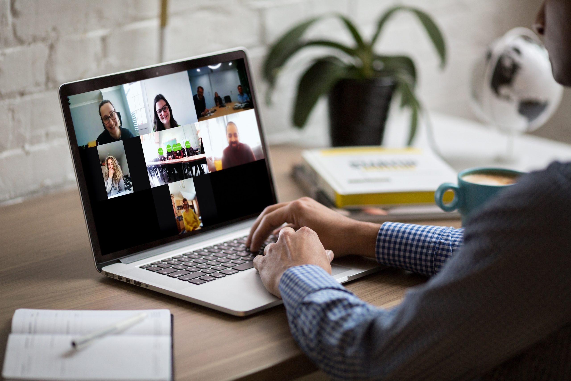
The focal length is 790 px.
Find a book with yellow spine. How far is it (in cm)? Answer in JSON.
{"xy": [377, 175], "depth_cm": 125.8}
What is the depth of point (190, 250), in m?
1.065
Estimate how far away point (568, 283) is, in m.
0.781
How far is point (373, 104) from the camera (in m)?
1.452
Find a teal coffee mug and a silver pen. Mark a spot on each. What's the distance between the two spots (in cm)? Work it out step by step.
Teal coffee mug: at (475, 189), depth ≈ 108.1 cm
Silver pen: at (107, 331), depth ≈ 84.8 cm
Difference in the image plane ≈ 47.5 cm
Depth difference = 108.1 - 84.8 = 23.3 cm
Straight-line distance = √(difference in the image plane² + depth difference²) = √(47.5² + 23.3²) = 52.9 cm
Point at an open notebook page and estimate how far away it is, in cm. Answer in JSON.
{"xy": [87, 321], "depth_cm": 87.4}
